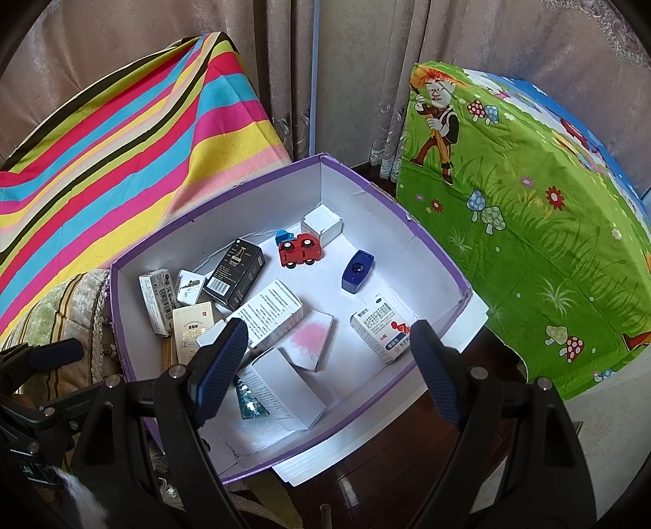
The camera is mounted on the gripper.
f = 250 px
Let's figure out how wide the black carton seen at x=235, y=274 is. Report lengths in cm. 5.1 cm.
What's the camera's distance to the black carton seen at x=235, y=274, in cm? 28.1 cm.
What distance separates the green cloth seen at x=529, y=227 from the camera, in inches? 12.9 in.
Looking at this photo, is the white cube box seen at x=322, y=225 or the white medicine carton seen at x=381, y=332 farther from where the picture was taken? The white cube box.
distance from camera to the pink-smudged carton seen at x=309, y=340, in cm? 24.9 cm.
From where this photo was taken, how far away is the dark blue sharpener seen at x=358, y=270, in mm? 311 mm.
